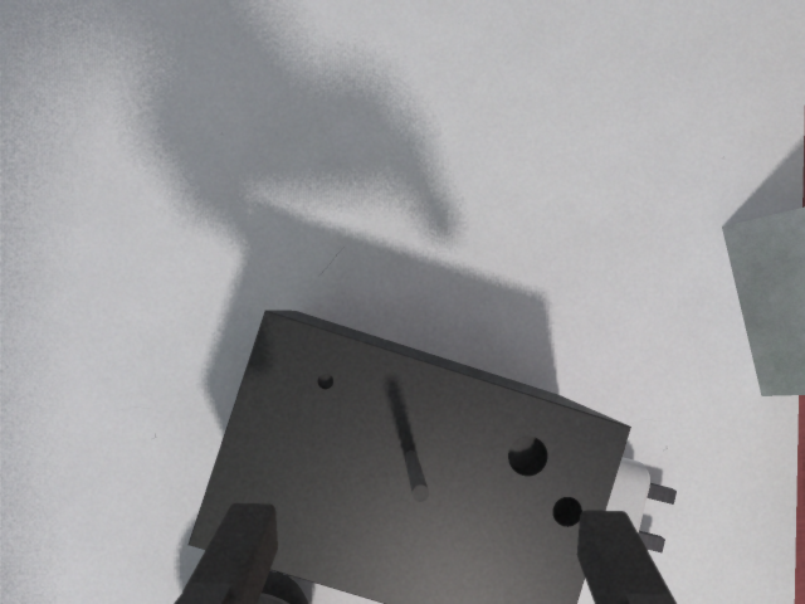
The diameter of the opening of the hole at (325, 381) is 0.5 cm.
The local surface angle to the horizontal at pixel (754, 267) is 52°.
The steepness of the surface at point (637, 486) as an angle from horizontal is 3°.
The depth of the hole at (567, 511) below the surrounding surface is 1.2 cm.
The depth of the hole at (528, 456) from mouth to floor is 1.0 cm.
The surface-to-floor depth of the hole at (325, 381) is 0.4 cm.
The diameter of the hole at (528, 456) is 1.3 cm.
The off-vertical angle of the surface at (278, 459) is 90°.
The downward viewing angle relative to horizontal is 87°.
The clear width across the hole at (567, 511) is 1.0 cm.
